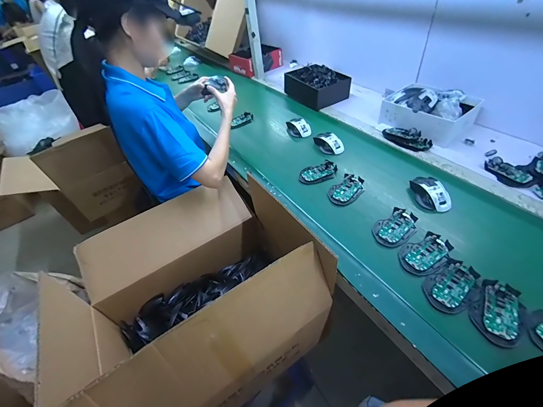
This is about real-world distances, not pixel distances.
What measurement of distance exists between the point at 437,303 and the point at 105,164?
4.293ft

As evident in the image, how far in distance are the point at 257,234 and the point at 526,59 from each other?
0.90 metres

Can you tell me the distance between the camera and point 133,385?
43.2cm

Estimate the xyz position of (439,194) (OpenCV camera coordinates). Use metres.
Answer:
(0.406, -0.022, 0.634)

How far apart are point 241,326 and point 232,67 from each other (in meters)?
1.39

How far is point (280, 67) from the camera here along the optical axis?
4.719ft

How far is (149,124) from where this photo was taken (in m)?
0.66

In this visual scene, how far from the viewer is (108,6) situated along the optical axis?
2.042 feet

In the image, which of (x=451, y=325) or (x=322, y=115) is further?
(x=322, y=115)

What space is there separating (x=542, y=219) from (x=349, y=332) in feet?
1.90

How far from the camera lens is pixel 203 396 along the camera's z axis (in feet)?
1.61

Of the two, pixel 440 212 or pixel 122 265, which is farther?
pixel 122 265

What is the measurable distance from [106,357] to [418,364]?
65.2cm

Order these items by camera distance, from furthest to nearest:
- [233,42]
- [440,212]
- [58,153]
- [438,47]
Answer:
[233,42] → [58,153] → [438,47] → [440,212]

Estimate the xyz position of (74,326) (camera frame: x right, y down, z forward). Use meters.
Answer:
(-0.404, 0.253, 0.539)

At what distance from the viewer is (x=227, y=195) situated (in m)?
0.83

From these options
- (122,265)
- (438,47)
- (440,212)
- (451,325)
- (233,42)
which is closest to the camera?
(451,325)

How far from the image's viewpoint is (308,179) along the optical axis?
0.75 m

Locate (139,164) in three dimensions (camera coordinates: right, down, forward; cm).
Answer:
(-39.0, -11.7, 77.4)

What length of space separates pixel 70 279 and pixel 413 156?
3.716 feet

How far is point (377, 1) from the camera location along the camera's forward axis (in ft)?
3.05

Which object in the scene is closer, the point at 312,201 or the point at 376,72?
the point at 312,201

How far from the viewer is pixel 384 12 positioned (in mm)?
940
